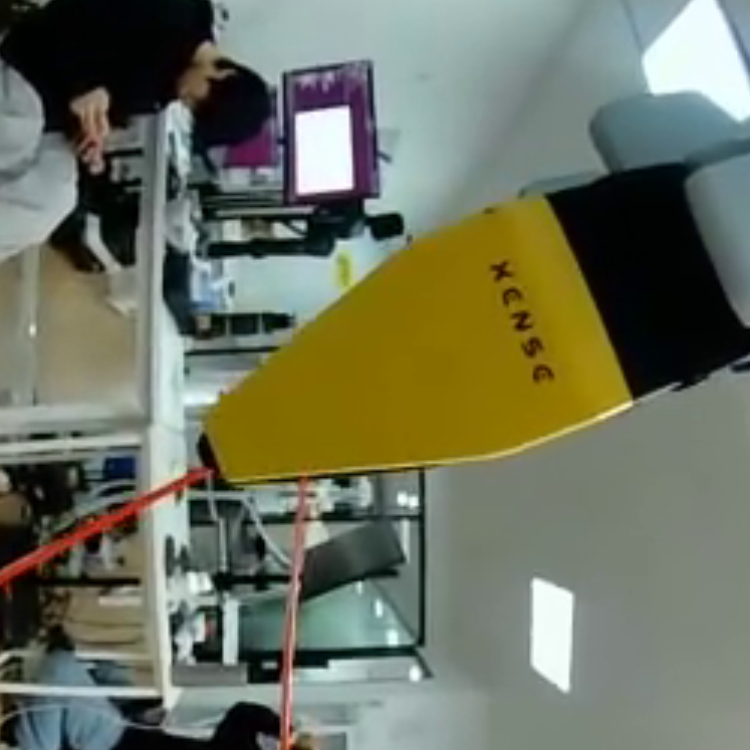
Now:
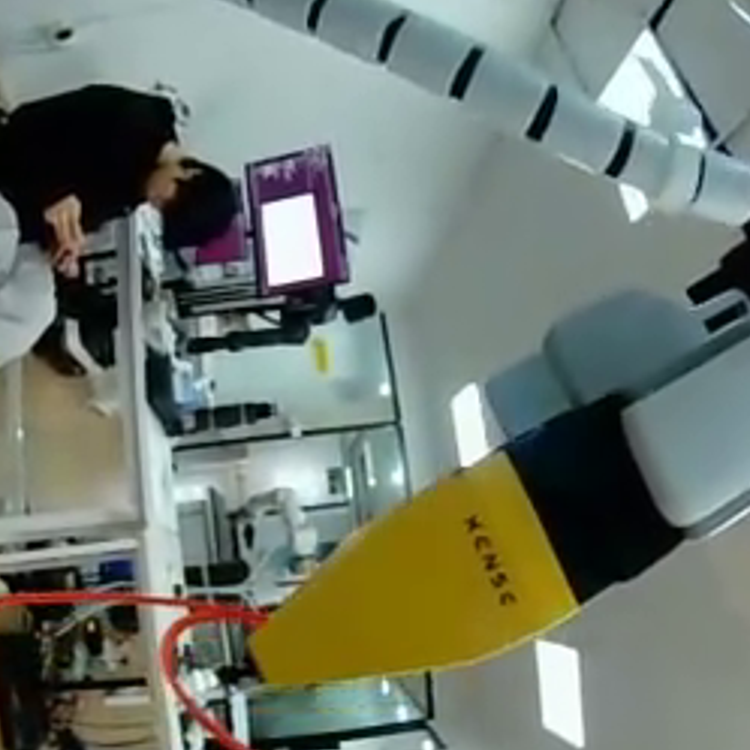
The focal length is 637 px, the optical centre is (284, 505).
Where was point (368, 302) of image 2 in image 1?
[397, 222]
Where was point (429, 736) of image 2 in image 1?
[417, 663]
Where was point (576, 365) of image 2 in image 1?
[625, 142]
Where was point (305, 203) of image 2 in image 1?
[341, 115]
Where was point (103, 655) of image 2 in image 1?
[100, 552]
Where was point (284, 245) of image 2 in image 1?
[316, 155]
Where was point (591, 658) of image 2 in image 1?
[585, 603]
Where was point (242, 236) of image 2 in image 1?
[273, 143]
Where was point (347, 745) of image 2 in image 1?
[336, 664]
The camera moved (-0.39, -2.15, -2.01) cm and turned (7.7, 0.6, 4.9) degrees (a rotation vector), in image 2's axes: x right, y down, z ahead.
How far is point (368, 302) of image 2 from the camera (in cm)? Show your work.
In image 1: (397, 222)
Lens distortion: too large to triangulate
Estimated depth ≈ 342.1 cm
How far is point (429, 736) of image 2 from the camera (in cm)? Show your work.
In image 1: (417, 663)
Lens distortion: too large to triangulate
Estimated depth ≈ 565.5 cm
